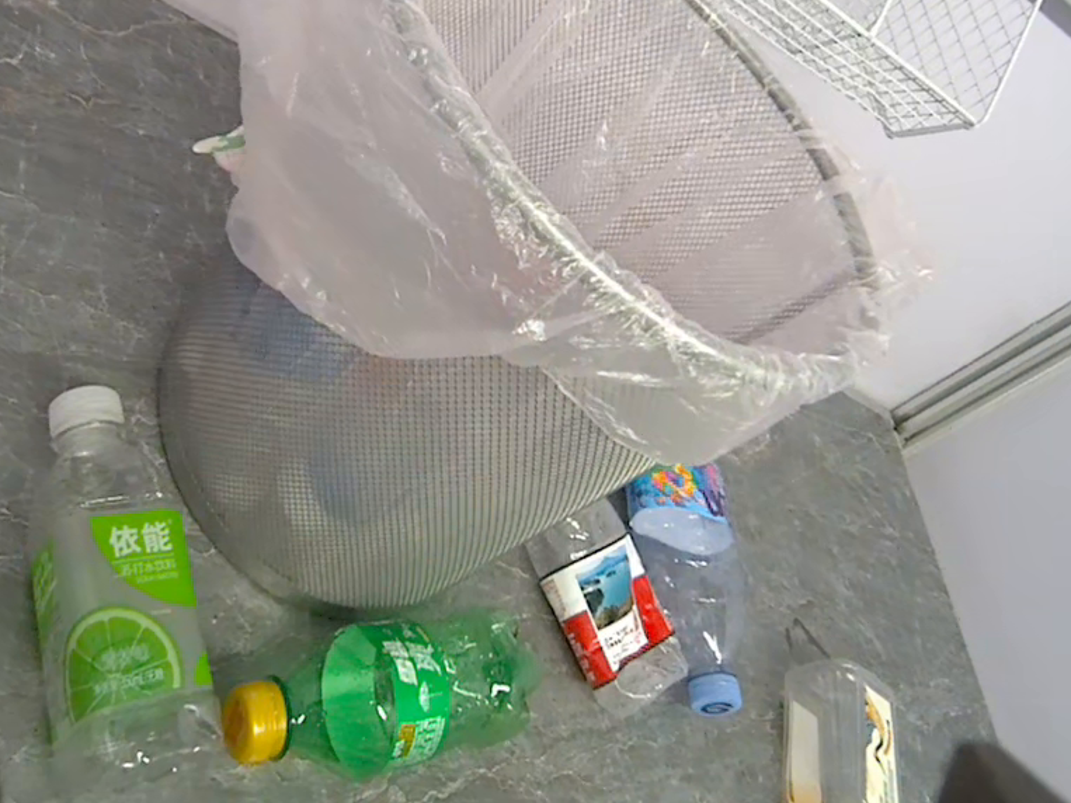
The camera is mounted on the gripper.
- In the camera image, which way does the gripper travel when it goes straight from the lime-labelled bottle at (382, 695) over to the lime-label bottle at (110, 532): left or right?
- left
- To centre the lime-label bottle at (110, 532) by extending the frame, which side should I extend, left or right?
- left
